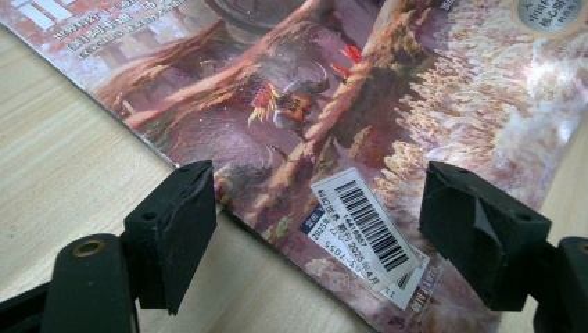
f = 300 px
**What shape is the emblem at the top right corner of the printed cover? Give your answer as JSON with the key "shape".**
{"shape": "round"}

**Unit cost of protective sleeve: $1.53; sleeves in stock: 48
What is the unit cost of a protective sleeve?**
A protective sleeve costs $1.53.

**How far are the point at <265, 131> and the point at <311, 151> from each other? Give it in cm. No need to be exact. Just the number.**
2

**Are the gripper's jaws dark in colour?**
Yes, they're black.

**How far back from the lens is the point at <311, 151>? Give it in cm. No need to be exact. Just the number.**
11

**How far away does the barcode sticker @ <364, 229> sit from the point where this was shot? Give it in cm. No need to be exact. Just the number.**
10

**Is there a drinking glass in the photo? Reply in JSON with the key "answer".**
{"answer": "no"}

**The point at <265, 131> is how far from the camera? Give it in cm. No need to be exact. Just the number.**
12

